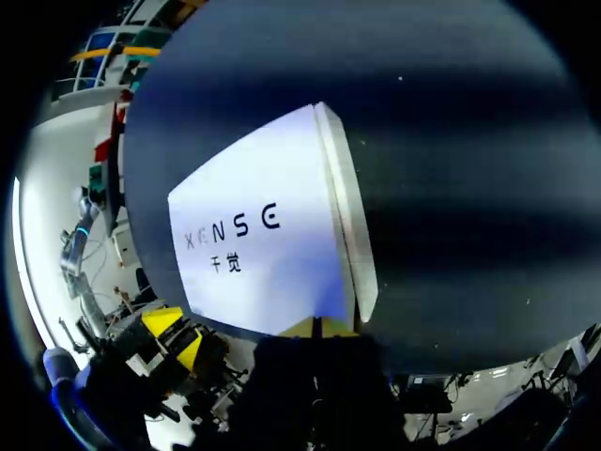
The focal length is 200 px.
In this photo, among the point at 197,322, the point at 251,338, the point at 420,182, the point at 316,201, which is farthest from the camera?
the point at 197,322

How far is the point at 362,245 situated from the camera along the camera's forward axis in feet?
0.381

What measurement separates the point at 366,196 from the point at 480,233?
9.3 centimetres

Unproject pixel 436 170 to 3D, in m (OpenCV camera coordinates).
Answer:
(0.084, -0.048, 0.109)

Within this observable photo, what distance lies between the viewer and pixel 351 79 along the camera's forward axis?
0.110 meters

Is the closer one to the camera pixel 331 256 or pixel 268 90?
pixel 331 256

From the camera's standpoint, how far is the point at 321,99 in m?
0.125

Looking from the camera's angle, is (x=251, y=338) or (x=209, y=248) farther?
(x=251, y=338)

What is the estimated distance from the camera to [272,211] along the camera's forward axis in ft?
0.354

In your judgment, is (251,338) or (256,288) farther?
(251,338)

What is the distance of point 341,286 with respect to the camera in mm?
98

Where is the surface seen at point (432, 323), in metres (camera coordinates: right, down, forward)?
(0.106, 0.074, 0.142)

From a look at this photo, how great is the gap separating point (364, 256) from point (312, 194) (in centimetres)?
5.2

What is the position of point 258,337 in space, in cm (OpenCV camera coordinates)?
(-8.0, 14.1, 25.4)

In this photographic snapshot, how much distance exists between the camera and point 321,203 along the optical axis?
96mm

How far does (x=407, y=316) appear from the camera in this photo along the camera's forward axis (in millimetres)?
150

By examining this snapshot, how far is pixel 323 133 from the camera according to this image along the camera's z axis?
94mm

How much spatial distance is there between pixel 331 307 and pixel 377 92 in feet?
0.484

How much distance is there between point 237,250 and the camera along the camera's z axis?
124mm

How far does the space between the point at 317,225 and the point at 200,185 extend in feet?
0.359

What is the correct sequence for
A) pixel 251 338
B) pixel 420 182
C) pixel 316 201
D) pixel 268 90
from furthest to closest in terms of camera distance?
pixel 251 338 → pixel 268 90 → pixel 420 182 → pixel 316 201

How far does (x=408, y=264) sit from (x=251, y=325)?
0.128m

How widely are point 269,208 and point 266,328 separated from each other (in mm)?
82
